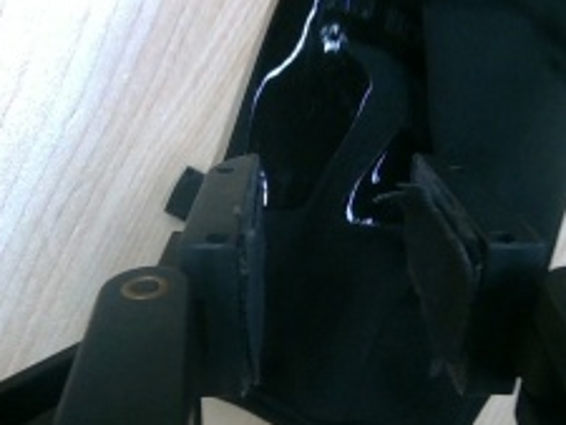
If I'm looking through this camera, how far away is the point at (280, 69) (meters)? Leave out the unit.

0.143

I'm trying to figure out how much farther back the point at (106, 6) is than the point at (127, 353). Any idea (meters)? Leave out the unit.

0.084

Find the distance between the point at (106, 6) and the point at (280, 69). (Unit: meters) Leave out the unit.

0.050

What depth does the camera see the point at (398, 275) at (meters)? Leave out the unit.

0.133

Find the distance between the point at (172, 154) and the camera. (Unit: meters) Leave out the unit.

0.149

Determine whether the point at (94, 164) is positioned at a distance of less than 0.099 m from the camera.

No.

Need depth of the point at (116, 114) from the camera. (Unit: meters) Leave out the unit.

0.147

